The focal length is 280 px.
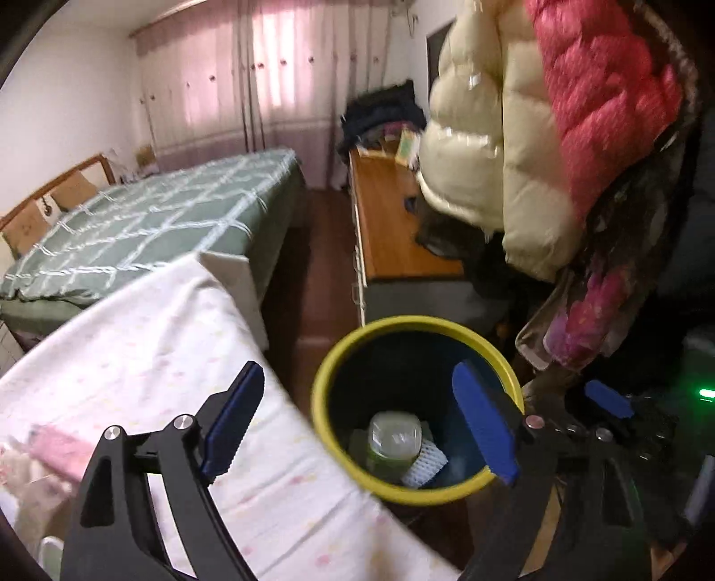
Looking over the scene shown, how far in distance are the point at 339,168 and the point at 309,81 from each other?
1017 millimetres

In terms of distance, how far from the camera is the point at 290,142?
8.062 feet

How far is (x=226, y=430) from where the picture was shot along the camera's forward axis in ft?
0.235

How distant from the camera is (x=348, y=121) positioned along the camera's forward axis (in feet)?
7.050

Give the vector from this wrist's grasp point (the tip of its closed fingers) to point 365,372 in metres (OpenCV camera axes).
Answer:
(0.014, 0.072, 0.231)

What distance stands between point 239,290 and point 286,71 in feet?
8.984

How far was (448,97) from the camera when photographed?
278 millimetres

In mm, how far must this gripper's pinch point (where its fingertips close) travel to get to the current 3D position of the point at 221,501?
157

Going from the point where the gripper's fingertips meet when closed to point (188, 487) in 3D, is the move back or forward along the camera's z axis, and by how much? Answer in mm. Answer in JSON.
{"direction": "back", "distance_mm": 87}

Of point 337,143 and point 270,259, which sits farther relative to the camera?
point 337,143

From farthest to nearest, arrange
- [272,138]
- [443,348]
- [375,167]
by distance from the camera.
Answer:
[272,138] → [375,167] → [443,348]

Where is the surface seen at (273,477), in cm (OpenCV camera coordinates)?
(-6.1, 13.7, 16.6)

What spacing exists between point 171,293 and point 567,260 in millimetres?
505

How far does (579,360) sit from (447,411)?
22.4 centimetres

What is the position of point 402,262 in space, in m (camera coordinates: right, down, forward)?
(0.122, -0.081, 0.689)

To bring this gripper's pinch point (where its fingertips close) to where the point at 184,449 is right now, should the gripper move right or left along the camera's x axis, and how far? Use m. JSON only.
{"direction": "left", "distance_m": 0.046}

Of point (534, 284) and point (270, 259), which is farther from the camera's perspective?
point (270, 259)

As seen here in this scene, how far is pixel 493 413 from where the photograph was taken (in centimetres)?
7.5

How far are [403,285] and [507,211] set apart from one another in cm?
38.5

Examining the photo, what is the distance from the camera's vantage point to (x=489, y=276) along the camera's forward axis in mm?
445

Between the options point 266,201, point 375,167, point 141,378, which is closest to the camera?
point 141,378

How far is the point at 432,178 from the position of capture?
0.376 meters

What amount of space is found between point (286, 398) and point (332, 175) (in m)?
2.810

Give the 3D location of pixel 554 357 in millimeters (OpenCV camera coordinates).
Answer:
(267, 84, 290)

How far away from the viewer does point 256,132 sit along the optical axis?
7.783 ft

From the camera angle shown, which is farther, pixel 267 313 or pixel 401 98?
pixel 401 98

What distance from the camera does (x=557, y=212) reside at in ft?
0.765
